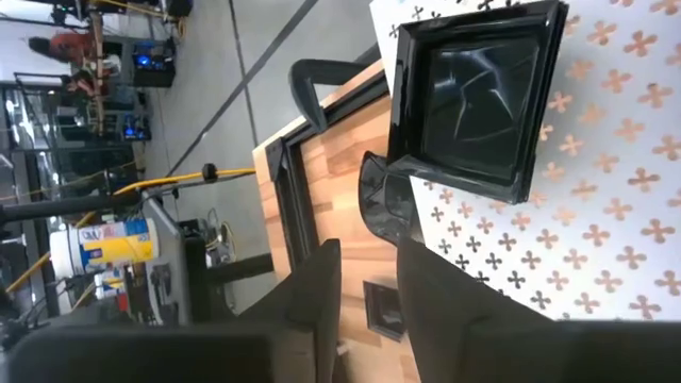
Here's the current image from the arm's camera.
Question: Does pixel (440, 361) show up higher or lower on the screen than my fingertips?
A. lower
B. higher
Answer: A

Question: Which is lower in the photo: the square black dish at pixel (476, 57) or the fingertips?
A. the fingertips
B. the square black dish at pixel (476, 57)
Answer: A

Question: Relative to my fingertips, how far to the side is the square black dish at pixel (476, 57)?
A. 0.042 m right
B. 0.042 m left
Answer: A

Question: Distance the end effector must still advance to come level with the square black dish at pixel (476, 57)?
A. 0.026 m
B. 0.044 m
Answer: B

